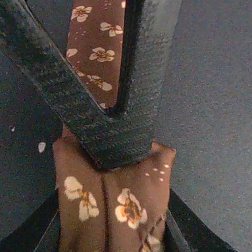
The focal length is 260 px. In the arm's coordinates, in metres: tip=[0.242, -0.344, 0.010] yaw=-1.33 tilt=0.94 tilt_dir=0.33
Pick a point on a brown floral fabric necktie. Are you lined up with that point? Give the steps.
Brown floral fabric necktie: at (95, 31)
Going straight down, the gripper lands at: (113, 195)
Offset right in the image ≈ -0.006 m
Offset up in the image ≈ 0.067 m
Image right, in the arm's axes = (cos(yaw), sin(yaw)) = (cos(-1.33), sin(-1.33)) = (0.238, -0.971)
Image up, in the arm's axes = (-sin(yaw), cos(yaw)) = (0.971, 0.238)
Move = offset right · image right + offset up · image up = -0.006 · (0.238, -0.971) + 0.067 · (0.971, 0.238) = (0.064, 0.022) m
Target = tip + move = (0.242, -0.344) + (0.064, 0.022) = (0.306, -0.322) m
Length of the move = √(0.064² + 0.022²) = 0.068 m
Lined up (within 0.02 m)? 0.068 ≥ 0.02, so no
